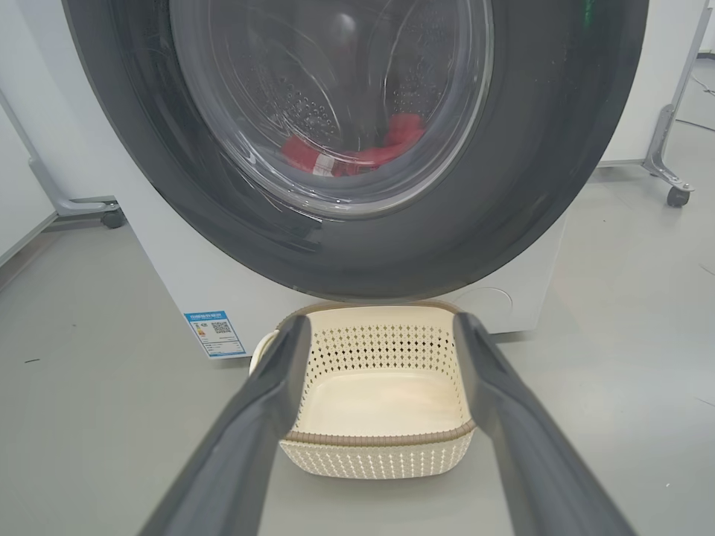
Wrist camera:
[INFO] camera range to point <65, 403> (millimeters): 625
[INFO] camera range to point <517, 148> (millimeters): 380
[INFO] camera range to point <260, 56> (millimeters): 427
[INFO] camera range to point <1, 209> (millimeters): 915
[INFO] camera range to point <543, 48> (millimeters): 334
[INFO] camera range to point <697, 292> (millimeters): 681
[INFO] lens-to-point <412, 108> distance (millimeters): 442
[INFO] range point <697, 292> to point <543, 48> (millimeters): 672
